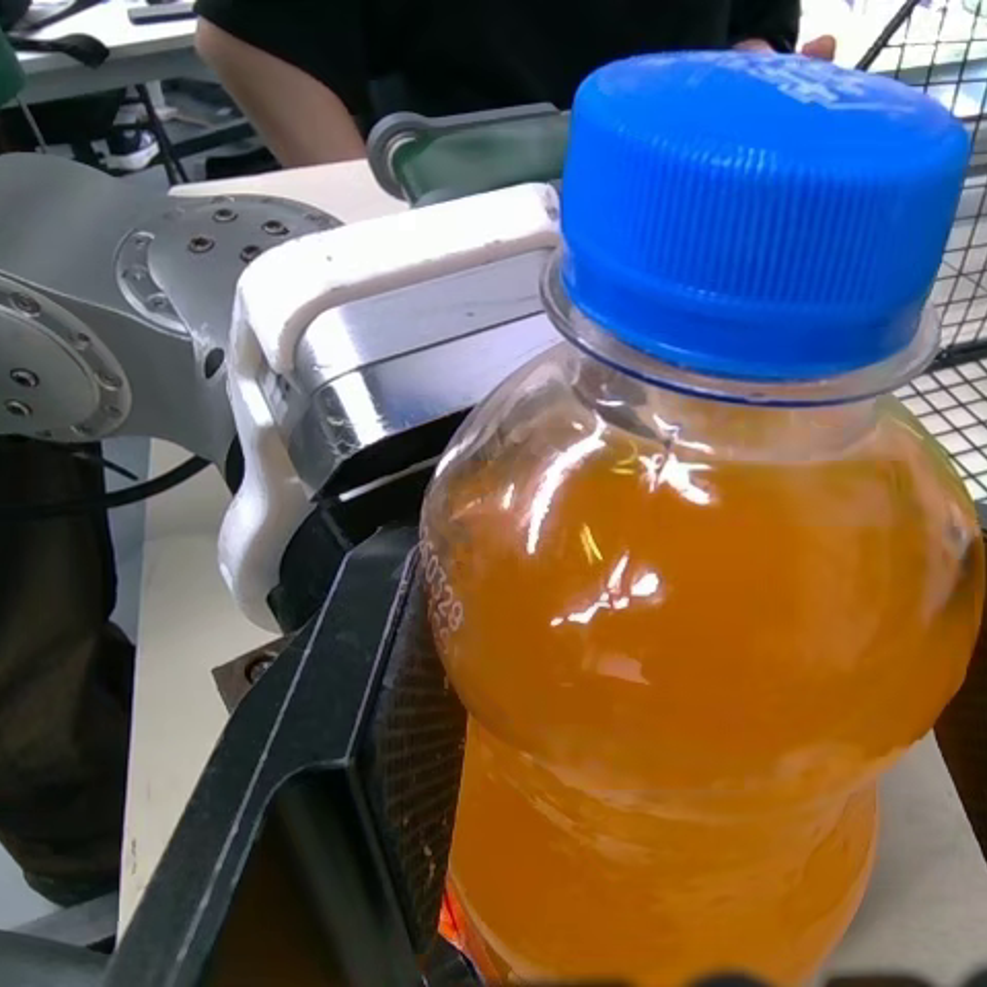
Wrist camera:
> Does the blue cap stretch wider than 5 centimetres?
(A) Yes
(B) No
(B) No
